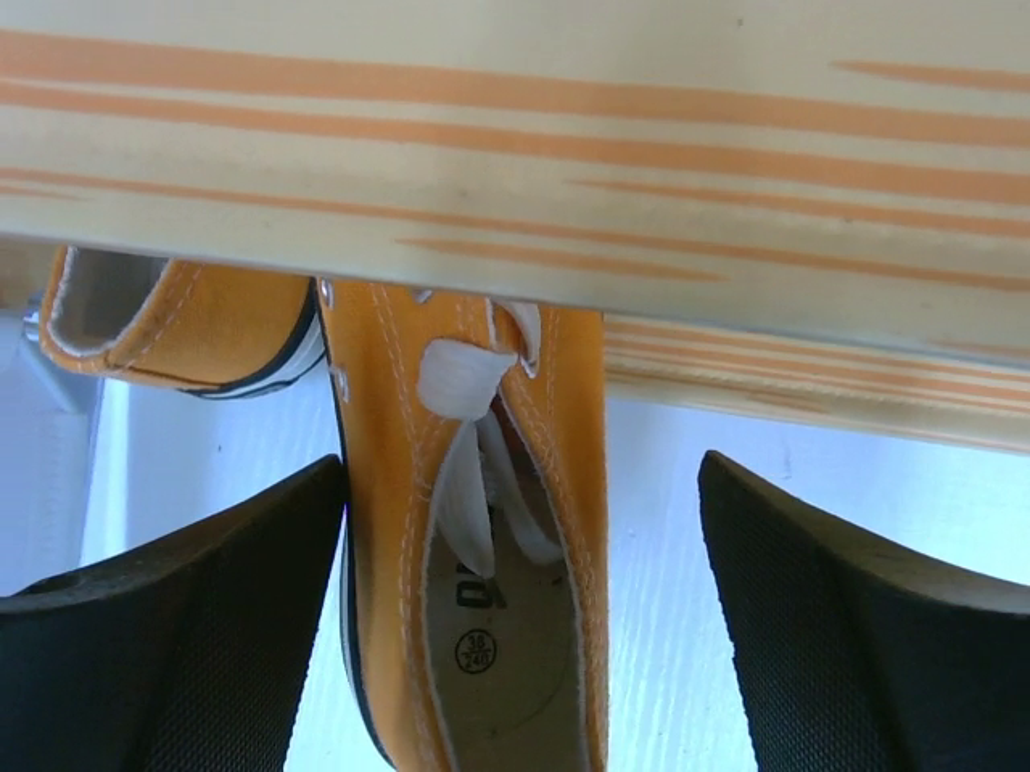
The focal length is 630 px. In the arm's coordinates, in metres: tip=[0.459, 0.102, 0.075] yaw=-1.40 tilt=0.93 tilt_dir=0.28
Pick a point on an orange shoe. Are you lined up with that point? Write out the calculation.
Orange shoe: at (470, 394)
Going straight down, the gripper lands at: (516, 467)
Error right in the image ≈ 0.002 m
Error up in the image ≈ 0.016 m
Image right, in the arm's axes = (cos(yaw), sin(yaw)) = (cos(-1.40), sin(-1.40)) = (0.170, -0.985)
Image up, in the arm's axes = (-sin(yaw), cos(yaw)) = (0.985, 0.170)
Move = error right × image right + error up × image up = 0.002 × (0.170, -0.985) + 0.016 × (0.985, 0.170) = (0.016, 0.001) m
New position = tip + move = (0.459, 0.102) + (0.016, 0.001) = (0.475, 0.103) m
Length of the move = √(0.016² + 0.001²) = 0.016 m
Lined up (within 0.02 m)? 0.016 < 0.02, so yes
